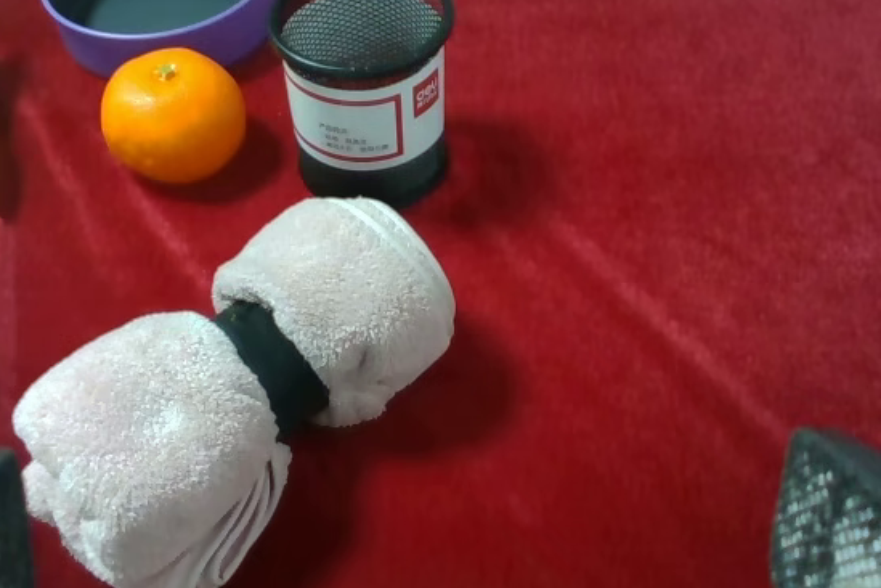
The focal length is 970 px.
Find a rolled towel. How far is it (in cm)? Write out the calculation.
Pixel: (239, 402)
Edges: (67, 547), (394, 211)
Size in pixels = √((394 − 67)² + (547 − 211)²) = 469 px
Real size ≈ 17.8 cm
Depth = focal length × real size / size in pixels = 970 × 17.8 / 469 = 36.8 cm
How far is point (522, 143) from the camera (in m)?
0.528
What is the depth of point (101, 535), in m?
0.332
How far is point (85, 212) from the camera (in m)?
0.516
